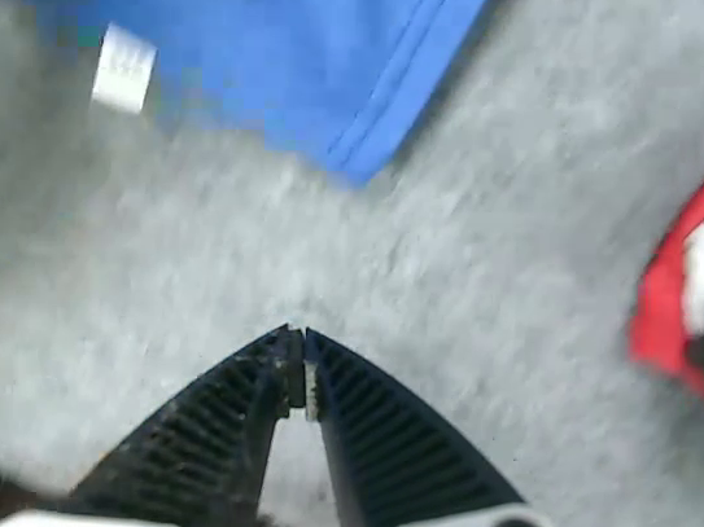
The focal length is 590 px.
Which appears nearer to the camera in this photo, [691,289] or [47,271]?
[691,289]

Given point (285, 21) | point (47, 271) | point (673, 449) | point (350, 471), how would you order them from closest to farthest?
1. point (350, 471)
2. point (285, 21)
3. point (47, 271)
4. point (673, 449)

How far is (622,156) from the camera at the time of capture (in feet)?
0.654

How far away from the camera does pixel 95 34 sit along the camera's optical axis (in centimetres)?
18.5

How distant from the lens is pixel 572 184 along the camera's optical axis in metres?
0.204

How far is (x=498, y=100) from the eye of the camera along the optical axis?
192mm

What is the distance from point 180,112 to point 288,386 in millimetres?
113

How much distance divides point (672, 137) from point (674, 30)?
1.33 inches

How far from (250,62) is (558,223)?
0.118m

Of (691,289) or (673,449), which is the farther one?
(673,449)

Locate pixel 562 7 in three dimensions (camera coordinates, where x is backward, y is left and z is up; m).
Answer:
(-0.180, -0.063, 0.078)

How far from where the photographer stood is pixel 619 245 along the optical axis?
0.213 m

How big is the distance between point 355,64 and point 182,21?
55 millimetres

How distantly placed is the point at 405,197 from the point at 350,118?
0.110 feet

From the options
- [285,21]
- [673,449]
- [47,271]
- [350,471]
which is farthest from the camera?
[673,449]

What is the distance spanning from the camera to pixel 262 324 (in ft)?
0.758

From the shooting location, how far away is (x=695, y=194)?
0.201 m

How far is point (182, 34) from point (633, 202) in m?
0.160

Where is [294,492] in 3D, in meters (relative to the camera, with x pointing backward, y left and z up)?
(-0.272, 0.026, -0.106)

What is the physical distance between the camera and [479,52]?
0.186 m

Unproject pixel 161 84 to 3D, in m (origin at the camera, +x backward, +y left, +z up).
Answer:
(-0.192, 0.062, 0.058)

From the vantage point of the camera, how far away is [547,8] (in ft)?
0.592

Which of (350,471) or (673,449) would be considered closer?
(350,471)
